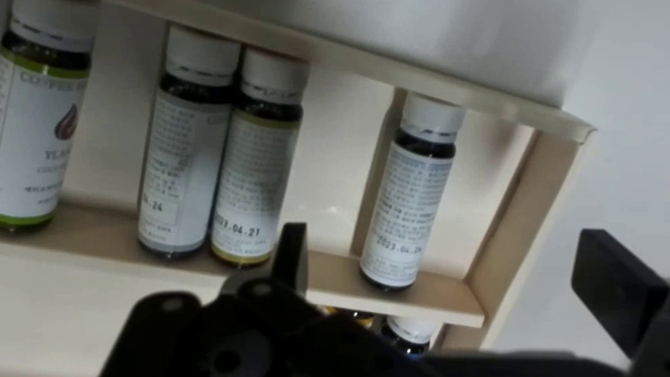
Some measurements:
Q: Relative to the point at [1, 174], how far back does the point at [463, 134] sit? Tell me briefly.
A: 3.9 cm farther.
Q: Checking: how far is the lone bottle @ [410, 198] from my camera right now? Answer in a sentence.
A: Its depth is about 18.5 cm.
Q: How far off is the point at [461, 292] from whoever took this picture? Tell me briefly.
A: Close to 22.0 cm.
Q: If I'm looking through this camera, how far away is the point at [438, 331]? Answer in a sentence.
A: The camera is 23.8 cm from the point at [438, 331].
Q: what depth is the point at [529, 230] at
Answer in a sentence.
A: I'd estimate 19.7 cm.
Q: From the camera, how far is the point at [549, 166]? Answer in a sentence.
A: The depth is 19.3 cm.
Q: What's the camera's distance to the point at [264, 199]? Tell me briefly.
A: Roughly 17.6 cm.
